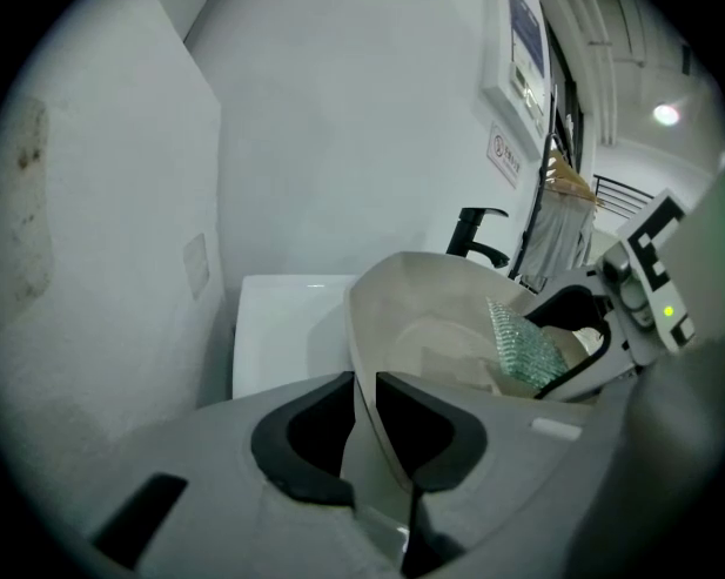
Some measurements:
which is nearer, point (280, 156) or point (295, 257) That's point (280, 156).
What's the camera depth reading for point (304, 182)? The depth is 22.8 centimeters.
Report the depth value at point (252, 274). The camera is 25.4 centimeters from point (252, 274).
